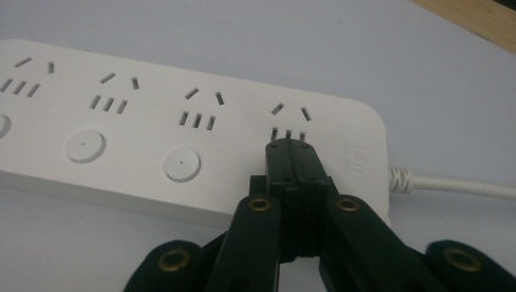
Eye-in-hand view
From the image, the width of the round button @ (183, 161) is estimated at 0.014 m.
